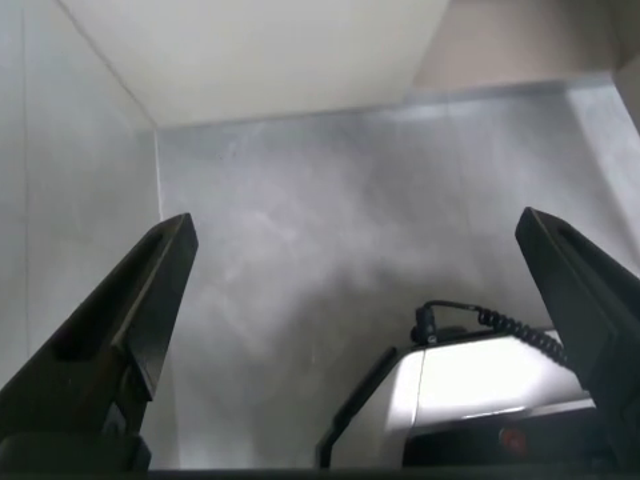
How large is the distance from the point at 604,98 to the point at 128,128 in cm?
87.0

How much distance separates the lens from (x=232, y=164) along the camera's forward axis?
75.8 cm

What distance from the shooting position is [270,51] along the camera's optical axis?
1.708ft

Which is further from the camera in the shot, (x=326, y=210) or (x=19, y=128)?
(x=326, y=210)

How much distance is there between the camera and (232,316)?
28.16 inches

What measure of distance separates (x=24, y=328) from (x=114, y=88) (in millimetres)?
312

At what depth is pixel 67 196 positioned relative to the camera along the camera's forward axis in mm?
452

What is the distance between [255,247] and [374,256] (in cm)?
20.2

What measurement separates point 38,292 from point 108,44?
26.5cm

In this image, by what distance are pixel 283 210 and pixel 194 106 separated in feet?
0.753

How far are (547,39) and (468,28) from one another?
0.430ft

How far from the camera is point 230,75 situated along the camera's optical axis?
0.550 m

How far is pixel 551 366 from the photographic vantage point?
50.3 cm

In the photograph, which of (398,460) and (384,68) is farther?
(384,68)

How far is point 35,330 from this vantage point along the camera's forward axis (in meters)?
0.378

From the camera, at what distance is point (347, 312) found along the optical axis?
73.2 centimetres

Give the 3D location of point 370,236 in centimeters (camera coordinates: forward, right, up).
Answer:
(75.9, 8.6, 0.6)

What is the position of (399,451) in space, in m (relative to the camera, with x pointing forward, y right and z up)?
(0.491, 0.090, -0.240)

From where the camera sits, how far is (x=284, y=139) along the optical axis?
775 mm

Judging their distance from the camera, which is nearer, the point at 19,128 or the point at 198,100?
the point at 19,128

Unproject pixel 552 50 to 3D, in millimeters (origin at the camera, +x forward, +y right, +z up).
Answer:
(683, 367, 300)

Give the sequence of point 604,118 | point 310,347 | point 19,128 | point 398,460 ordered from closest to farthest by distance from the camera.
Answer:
point 19,128 < point 398,460 < point 310,347 < point 604,118

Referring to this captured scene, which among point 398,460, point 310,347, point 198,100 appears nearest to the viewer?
point 398,460
